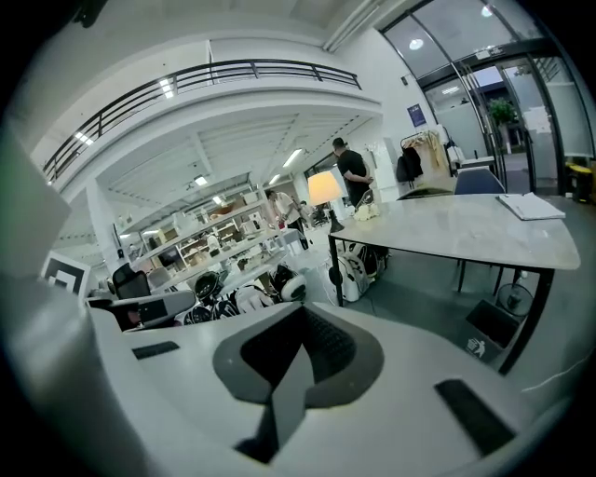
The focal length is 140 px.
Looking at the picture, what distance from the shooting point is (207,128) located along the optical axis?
1.368 metres

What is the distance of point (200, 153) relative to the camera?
1.914 m

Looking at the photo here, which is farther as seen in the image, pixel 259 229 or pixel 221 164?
pixel 221 164

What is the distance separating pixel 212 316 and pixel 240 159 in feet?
11.737

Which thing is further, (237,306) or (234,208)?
(234,208)

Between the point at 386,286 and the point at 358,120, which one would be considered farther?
the point at 358,120

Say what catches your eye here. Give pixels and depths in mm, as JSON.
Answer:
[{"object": "lamp", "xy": [324, 189], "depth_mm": 766}]

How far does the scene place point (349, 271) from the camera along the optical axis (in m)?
1.125

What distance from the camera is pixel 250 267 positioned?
73.89 inches

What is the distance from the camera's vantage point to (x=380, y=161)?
2.899 meters

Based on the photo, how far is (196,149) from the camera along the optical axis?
175.9 centimetres

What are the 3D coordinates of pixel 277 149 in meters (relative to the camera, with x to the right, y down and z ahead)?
(-0.708, -2.404, 3.605)

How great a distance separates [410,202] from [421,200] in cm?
7.9

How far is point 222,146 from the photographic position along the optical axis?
2328 millimetres

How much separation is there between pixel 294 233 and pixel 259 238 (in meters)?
1.096

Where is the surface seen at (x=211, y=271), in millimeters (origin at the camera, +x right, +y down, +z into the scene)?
(-1217, 497, 1659)

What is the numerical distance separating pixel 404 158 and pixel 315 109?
6.798ft

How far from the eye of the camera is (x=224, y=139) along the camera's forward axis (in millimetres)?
2143
